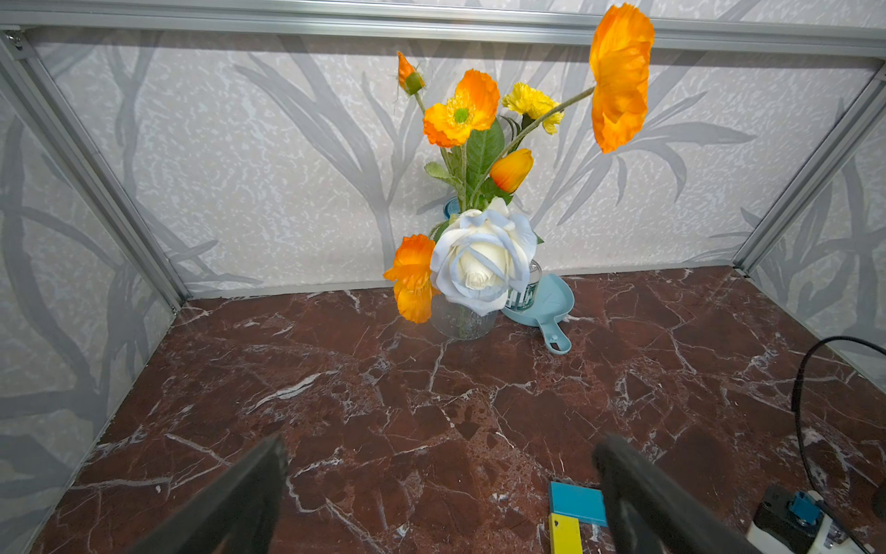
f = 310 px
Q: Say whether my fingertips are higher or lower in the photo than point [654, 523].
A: higher
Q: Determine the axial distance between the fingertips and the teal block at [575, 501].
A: 5.5 in
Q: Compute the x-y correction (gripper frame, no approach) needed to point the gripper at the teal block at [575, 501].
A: 5.9 in right / 10.9 in down
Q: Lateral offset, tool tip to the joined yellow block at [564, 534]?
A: 5.1 in right
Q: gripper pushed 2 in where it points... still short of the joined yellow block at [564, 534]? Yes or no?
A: yes
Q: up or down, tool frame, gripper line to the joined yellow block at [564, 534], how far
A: 11.2 in down
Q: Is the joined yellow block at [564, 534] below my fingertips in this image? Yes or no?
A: yes
